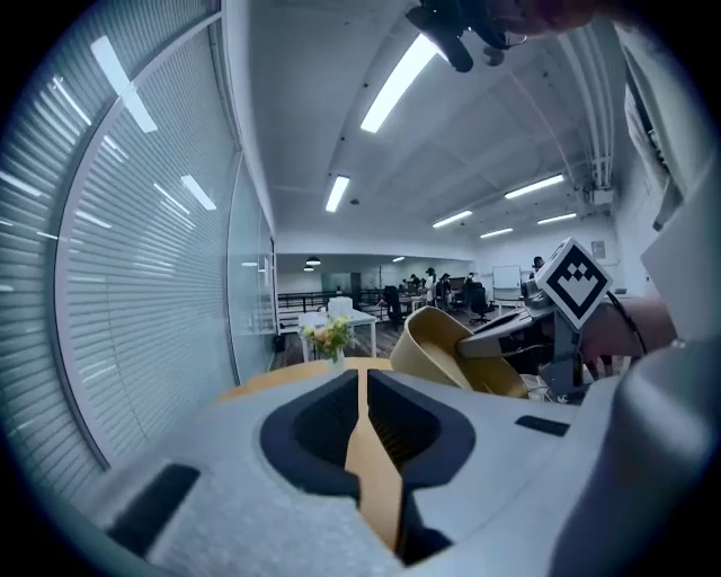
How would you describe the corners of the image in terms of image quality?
The corners are dark because of the circular, wide-angle view of the lens.
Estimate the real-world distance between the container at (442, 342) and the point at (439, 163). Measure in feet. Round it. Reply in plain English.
The distance separating the container at (442, 342) and the point at (439, 163) is roughly 14 ft.
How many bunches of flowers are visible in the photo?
One bunch
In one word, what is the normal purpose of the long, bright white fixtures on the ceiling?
Lighting
